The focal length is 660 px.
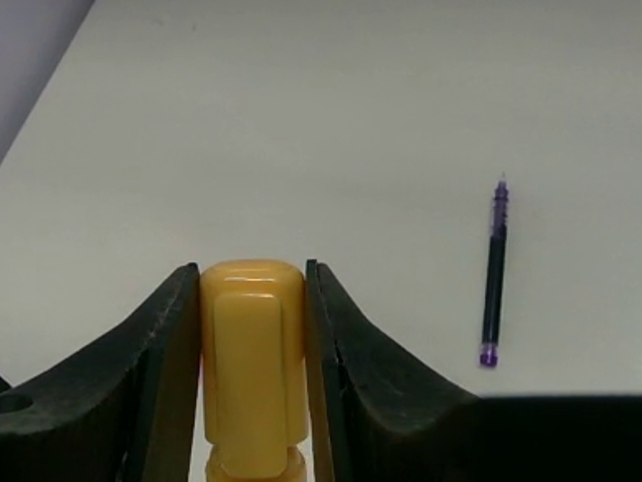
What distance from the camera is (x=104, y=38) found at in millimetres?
685

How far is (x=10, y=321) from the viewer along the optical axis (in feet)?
1.84

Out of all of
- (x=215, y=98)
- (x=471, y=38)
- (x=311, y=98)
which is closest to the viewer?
(x=471, y=38)

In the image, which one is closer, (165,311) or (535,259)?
(165,311)

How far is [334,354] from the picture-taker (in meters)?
0.10

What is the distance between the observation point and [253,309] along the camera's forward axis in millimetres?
136

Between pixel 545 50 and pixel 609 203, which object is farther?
pixel 545 50

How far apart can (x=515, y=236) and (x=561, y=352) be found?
73 mm

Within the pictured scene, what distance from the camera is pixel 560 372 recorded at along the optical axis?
1.182ft

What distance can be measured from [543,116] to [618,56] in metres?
0.06

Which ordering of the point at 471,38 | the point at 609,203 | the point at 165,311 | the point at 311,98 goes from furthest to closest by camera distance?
the point at 311,98
the point at 471,38
the point at 609,203
the point at 165,311

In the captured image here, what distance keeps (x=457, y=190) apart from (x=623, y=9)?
16.4cm

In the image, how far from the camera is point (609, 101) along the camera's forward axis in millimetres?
410

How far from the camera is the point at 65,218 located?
58.7 cm

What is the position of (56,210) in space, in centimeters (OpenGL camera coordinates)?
(-24.8, 2.8, -59.6)

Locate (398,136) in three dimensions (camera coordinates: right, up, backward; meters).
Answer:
(0.055, 0.075, -0.467)

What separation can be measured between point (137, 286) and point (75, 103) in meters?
0.25

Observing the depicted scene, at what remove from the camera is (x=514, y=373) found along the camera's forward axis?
36.9 cm

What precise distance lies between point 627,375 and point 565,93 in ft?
0.60

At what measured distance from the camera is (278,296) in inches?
5.37

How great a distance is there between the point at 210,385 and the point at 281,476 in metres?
0.03

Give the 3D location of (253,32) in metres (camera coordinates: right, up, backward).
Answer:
(-0.062, 0.191, -0.582)

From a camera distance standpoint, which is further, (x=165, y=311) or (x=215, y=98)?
(x=215, y=98)
